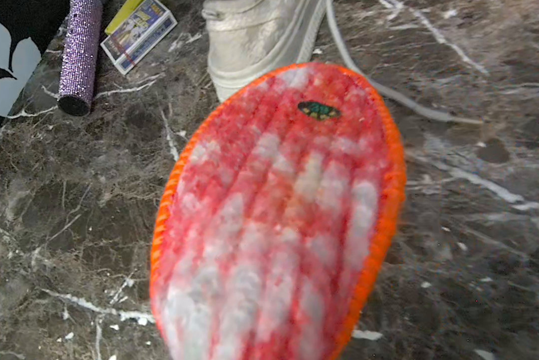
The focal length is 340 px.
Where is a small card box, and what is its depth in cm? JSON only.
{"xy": [138, 31], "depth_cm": 40.0}
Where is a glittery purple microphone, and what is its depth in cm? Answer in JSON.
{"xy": [80, 44], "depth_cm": 42.0}
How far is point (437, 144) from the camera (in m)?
0.221
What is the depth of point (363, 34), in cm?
28.1
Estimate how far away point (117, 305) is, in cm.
28.0
